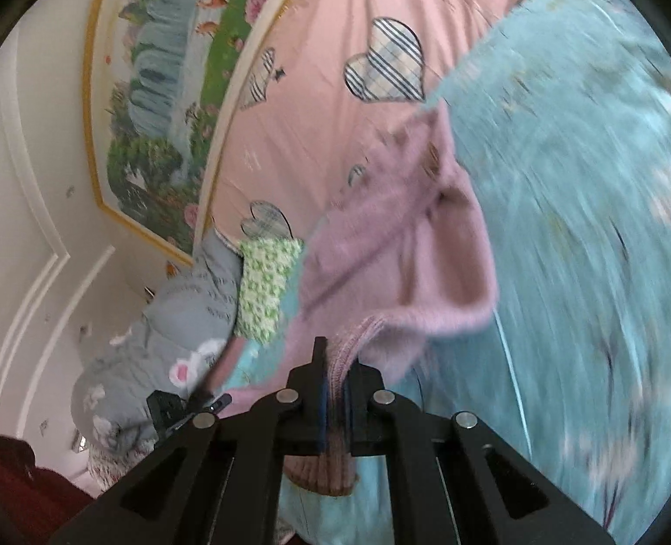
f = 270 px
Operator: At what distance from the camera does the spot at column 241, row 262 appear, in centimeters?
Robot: I'd estimate 95.8 centimeters.
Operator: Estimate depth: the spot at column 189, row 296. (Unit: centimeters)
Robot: 84.8 centimeters, roughly.
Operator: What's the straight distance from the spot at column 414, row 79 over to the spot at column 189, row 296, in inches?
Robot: I get 36.6 inches.
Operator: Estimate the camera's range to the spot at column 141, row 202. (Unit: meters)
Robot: 1.254 meters.
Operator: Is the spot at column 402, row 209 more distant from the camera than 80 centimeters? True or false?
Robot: False.
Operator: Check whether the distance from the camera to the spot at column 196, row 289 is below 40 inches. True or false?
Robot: True.
